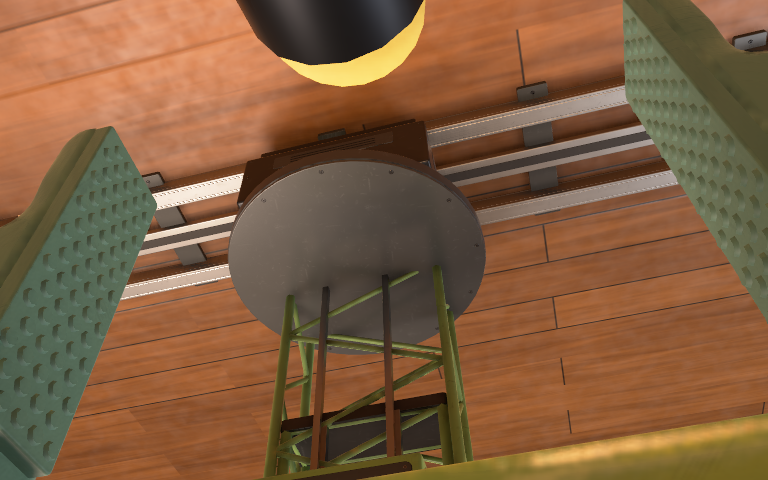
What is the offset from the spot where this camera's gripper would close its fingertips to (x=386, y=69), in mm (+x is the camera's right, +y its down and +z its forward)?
(4, -47, 152)

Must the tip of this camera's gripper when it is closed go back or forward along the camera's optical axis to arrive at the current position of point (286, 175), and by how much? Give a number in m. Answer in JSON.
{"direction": "forward", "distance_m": 1.037}

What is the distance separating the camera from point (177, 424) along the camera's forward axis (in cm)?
203.3

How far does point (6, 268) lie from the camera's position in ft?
0.358

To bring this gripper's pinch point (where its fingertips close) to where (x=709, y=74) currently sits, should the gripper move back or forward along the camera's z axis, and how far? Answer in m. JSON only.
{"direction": "back", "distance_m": 0.041}

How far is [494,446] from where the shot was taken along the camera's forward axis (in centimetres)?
213.9

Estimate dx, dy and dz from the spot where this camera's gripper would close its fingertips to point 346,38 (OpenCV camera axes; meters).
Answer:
(-0.010, -0.047, 0.107)

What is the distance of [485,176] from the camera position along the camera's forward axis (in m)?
1.467

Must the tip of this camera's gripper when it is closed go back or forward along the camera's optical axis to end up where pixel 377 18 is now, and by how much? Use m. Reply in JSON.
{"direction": "forward", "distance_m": 0.105}

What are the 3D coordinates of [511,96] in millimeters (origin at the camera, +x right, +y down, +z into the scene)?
(256, -288, 1379)

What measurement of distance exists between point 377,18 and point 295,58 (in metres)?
0.037

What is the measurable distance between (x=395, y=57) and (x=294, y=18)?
6.2cm

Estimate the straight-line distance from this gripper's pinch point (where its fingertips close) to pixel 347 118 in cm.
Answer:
127.9

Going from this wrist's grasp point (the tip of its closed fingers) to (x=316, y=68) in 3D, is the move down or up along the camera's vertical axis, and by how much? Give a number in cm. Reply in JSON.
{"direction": "up", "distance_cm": 4.6}

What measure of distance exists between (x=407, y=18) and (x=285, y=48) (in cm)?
4.8

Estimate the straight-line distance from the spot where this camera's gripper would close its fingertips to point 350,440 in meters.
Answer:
1.049

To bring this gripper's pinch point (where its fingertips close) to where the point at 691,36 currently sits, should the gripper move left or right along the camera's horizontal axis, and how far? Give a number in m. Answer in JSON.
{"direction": "right", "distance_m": 0.053}

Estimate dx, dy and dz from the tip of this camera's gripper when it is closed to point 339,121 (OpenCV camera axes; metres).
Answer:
(-0.088, -0.216, 1.262)

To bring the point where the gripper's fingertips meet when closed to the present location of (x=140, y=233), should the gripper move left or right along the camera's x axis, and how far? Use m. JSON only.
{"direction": "left", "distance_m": 0.049}

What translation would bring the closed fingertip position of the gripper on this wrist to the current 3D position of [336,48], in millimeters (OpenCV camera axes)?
(-14, -44, 111)
